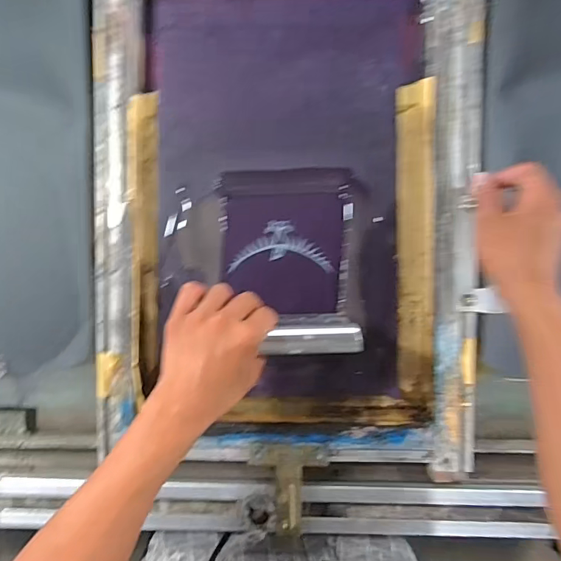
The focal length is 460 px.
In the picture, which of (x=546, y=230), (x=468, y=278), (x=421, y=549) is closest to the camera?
(x=546, y=230)

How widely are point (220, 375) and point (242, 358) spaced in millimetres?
23

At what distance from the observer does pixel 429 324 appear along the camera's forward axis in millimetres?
514

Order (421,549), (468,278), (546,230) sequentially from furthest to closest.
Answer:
(421,549) → (468,278) → (546,230)

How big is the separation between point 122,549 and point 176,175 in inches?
14.49

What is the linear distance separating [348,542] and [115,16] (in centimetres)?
64.7

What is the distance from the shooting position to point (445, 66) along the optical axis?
500 millimetres

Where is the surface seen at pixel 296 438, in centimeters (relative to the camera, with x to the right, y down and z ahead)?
(1.5, 17.0, 49.1)

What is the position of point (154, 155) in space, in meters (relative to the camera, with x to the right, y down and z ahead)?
(-0.143, -0.139, 0.509)

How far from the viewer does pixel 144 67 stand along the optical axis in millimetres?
504

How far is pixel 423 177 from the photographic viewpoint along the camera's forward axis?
514 mm

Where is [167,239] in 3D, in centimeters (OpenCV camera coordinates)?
(-13.0, -4.6, 51.2)

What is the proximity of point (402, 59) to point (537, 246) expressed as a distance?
24.9 cm

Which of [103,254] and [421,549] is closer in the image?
[103,254]

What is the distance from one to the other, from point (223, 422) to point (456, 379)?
25.1cm

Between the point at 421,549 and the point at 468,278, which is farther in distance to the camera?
the point at 421,549

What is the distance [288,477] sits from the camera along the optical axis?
48.2cm

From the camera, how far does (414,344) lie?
0.520 m

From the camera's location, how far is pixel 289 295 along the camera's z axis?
0.515m

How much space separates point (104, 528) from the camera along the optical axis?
31.8 centimetres

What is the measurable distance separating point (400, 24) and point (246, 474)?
51.6 cm

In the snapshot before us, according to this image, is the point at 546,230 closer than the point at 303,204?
Yes

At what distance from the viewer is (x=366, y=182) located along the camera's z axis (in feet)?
1.695
